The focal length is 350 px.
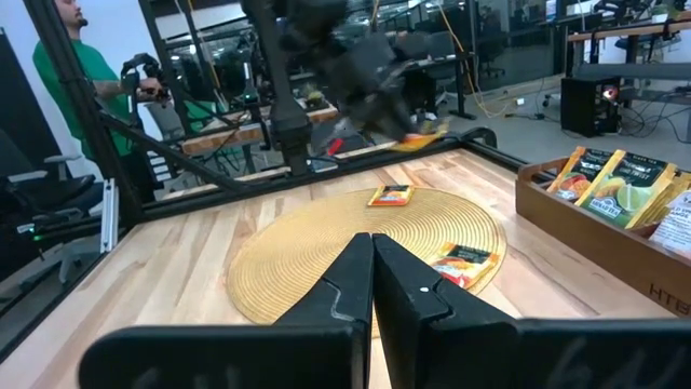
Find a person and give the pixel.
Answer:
(91,65)

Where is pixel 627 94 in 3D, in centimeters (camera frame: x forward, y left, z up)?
(296.8, -244.0, 85.4)

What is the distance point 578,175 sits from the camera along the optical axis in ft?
1.323

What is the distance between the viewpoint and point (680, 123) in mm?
2759

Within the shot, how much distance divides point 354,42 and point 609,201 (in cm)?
31.0

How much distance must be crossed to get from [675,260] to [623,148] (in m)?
2.946

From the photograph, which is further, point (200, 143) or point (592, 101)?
point (592, 101)

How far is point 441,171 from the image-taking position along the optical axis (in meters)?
0.679

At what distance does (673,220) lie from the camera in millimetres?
294

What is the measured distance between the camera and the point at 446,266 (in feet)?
1.276

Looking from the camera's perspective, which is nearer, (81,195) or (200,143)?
(200,143)

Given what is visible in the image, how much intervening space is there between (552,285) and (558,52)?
16.447 ft

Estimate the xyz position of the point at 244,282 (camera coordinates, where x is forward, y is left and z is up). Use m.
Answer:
(0.451, 0.127, -0.114)

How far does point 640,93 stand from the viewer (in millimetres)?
2992

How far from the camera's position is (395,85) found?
0.401m

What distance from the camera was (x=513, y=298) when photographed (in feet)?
1.086

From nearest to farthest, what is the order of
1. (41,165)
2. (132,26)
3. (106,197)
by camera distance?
1. (106,197)
2. (41,165)
3. (132,26)

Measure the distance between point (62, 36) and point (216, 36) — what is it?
441.1cm
